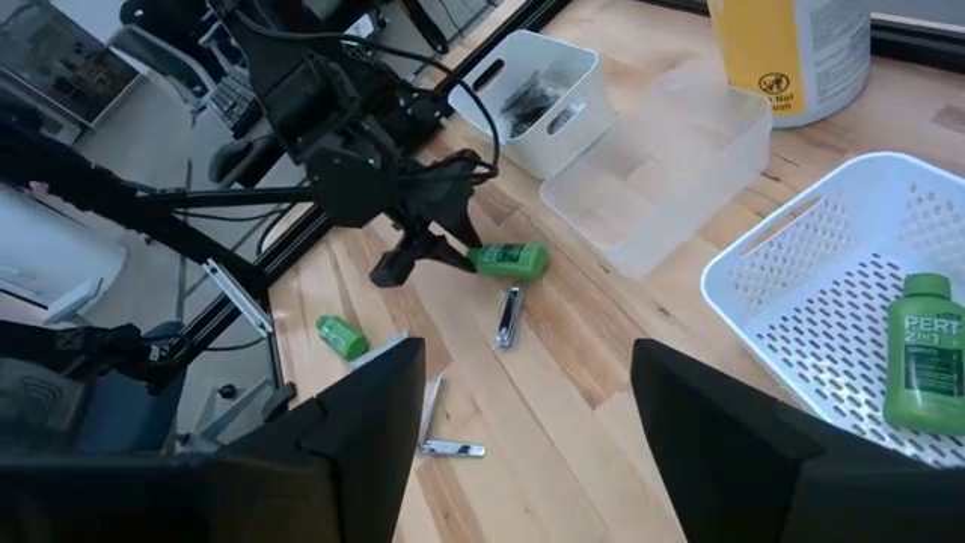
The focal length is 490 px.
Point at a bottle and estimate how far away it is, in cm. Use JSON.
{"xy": [926, 371], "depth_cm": 28.4}
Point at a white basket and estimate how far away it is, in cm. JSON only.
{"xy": [531, 53], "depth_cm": 64.6}
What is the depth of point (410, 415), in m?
0.09
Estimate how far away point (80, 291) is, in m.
1.73
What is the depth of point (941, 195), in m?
0.28
